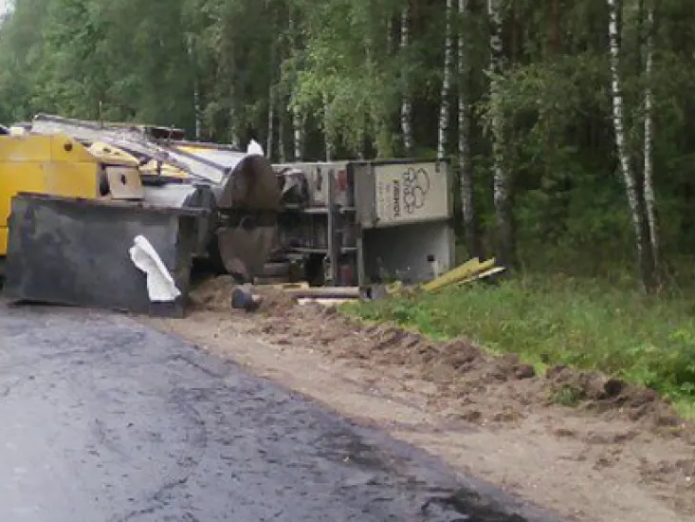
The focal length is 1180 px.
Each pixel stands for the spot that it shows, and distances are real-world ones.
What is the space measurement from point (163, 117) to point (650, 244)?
20.9m

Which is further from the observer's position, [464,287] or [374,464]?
[464,287]

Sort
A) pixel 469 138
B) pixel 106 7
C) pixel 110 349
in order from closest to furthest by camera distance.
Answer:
pixel 110 349 < pixel 469 138 < pixel 106 7

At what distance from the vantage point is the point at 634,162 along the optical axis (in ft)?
78.3

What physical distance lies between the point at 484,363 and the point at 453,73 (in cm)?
1145

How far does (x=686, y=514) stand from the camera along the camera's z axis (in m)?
6.54

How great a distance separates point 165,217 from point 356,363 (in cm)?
408

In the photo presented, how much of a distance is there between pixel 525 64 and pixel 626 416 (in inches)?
495

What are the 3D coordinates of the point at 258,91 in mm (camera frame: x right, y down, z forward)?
(-2614, -4963, 34561)

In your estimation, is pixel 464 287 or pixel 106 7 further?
pixel 106 7

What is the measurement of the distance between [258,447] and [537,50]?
49.6ft

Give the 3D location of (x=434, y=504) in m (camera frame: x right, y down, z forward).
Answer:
(0.48, 1.34, 6.52)

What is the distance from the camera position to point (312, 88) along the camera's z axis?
897 inches

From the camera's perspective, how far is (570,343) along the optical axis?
12062mm

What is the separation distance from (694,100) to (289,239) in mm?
7048

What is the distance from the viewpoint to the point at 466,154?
21889 millimetres

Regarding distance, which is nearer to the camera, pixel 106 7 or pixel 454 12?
pixel 454 12

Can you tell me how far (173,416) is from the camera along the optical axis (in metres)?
8.68

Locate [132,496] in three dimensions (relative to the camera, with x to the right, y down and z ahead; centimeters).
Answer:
(-119, 130, 648)

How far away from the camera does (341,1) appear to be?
72.6 feet

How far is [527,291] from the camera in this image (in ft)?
54.4

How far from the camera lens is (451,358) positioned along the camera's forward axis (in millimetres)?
11220

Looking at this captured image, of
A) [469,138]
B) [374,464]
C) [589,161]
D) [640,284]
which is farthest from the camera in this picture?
[589,161]
